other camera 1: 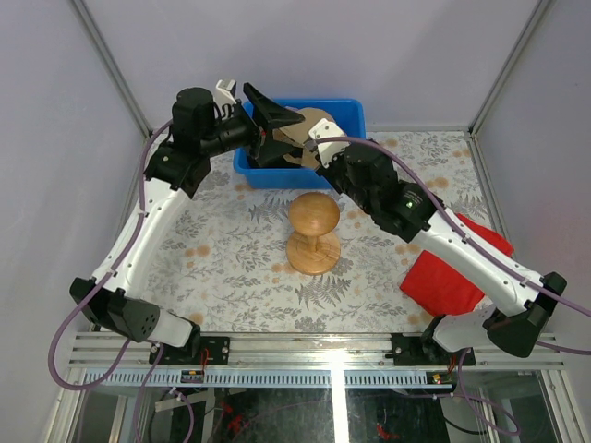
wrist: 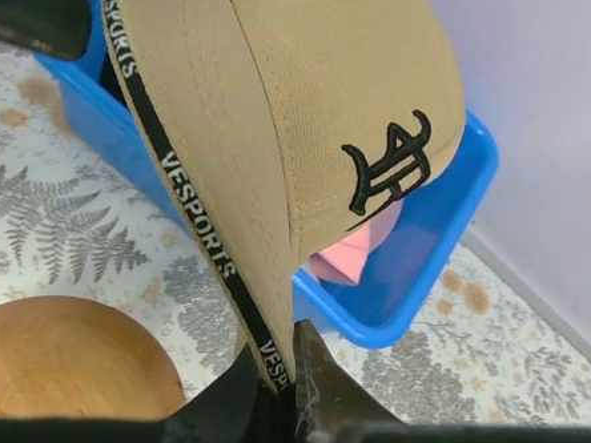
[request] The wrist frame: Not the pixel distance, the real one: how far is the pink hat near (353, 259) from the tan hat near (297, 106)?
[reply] 329 mm.
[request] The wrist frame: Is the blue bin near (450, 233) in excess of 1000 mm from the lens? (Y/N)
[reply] N.
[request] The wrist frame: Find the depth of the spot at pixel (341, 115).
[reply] 165 mm.
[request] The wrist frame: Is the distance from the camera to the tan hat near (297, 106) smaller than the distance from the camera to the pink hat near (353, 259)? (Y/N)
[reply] Y.
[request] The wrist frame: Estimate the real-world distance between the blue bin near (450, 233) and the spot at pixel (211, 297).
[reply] 238 mm.
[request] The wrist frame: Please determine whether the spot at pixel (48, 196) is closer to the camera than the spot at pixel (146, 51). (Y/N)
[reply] N.
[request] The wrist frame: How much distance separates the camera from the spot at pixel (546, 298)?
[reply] 700 mm.
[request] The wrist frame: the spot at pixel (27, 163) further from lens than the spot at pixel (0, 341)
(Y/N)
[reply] Y.
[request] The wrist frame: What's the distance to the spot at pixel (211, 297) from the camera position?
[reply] 506 mm.
